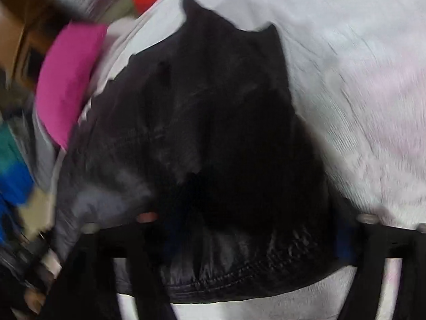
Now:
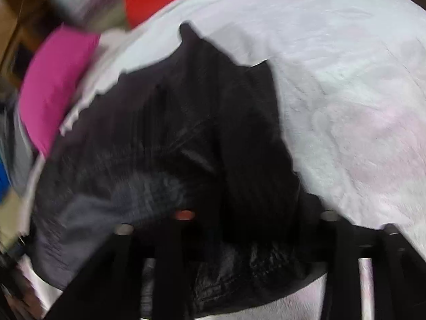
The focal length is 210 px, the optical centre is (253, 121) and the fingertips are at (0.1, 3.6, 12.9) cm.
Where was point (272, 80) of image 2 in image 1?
[279, 42]
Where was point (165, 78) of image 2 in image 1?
[169, 54]
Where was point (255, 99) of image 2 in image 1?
[260, 63]
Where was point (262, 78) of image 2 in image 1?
[268, 41]
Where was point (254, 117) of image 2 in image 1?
[258, 81]
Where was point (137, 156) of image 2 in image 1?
[140, 137]
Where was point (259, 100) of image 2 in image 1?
[264, 63]
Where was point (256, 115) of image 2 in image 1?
[261, 78]
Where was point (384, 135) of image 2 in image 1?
[403, 93]
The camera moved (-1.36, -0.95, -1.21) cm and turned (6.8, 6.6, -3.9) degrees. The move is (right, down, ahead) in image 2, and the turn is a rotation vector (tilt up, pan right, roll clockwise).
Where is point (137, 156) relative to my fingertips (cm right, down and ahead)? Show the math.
In image 1: (140, 137)
Lens distortion: large, but it mostly cancels out here
With the camera's turn undone = (140, 137) rotated by (-6.8, -6.6, 3.9) degrees = (103, 155)
Shift in x = 103 - 137 = -34 px
Pixels from centre = 103 - 253 = -150 px
Depth = (focal length · move right - pixels from centre · move ahead) / shift = (210 · (-1.36) - (-150) · (-1.21)) / (-34) = (-285.6 - 181.5) / (-34) = -467.1 / (-34) = 13.7 cm
Right of the camera ≈ -8.6 cm
Down from the camera ≈ 2.6 cm
From the fingertips = (right, down, depth) - fingertips = (-8.6, 2.6, 13.7) - (0.1, 3.6, 12.9) = (-8.7, -1.0, 0.8) cm
Between the fingers? no
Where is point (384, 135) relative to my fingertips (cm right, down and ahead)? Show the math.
In image 1: (403, 93)
Lens distortion: too large to triangulate
Estimated depth ≈ 16.0 cm
Right of the camera ≈ 11.6 cm
Down from the camera ≈ 1.3 cm
From the fingertips = (right, down, depth) - fingertips = (11.6, 1.3, 16.0) - (0.1, 3.6, 12.9) = (11.5, -2.3, 3.1) cm
Between the fingers? no
